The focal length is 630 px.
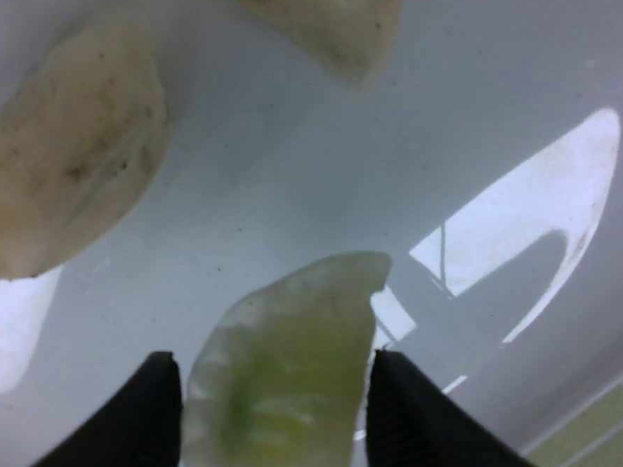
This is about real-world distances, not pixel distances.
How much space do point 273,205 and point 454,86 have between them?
52mm

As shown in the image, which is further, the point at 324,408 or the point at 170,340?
the point at 170,340

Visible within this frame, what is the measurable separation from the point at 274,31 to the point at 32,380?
103 millimetres

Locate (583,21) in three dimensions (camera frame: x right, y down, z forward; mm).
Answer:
(65, -51, 159)

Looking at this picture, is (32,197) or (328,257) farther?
(328,257)

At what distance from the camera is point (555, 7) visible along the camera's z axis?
6.14 inches

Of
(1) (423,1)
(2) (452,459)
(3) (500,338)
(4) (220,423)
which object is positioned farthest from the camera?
(3) (500,338)

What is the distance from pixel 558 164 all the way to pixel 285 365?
0.322 feet

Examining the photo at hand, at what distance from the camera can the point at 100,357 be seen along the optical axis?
157 millimetres

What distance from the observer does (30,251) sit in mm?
123

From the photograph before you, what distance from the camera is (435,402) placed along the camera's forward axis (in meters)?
0.096

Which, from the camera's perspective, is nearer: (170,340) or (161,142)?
(161,142)

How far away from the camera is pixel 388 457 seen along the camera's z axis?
10.3cm

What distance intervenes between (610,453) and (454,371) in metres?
0.083

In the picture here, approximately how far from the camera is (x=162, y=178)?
0.144 m

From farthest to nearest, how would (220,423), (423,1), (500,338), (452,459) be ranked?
(500,338), (423,1), (220,423), (452,459)

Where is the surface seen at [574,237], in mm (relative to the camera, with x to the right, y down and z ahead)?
(73, 1, 183)

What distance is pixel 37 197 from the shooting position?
0.119m

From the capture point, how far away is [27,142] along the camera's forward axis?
4.78 inches

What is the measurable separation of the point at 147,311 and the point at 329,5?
8.4cm

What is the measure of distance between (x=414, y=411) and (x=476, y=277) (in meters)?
0.093

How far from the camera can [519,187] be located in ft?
0.565

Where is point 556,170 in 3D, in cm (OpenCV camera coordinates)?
(6.4, -1.7, 17.3)
